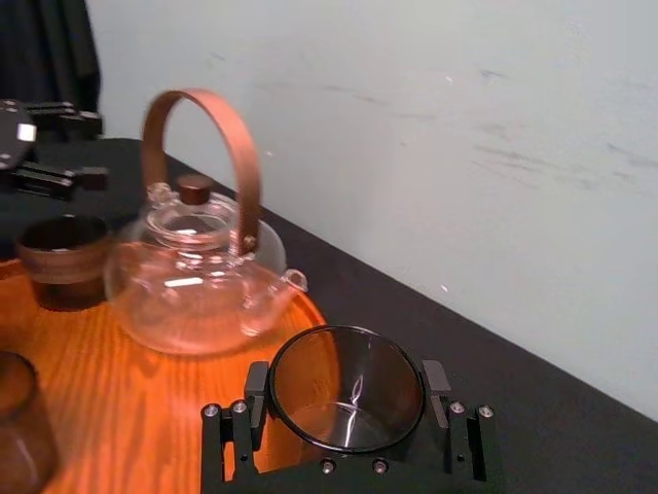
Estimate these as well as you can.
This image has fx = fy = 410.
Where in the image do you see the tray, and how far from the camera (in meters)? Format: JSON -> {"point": [124, 391], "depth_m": 0.28}
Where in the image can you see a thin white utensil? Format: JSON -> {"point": null}
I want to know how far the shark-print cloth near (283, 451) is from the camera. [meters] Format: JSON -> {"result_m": null}
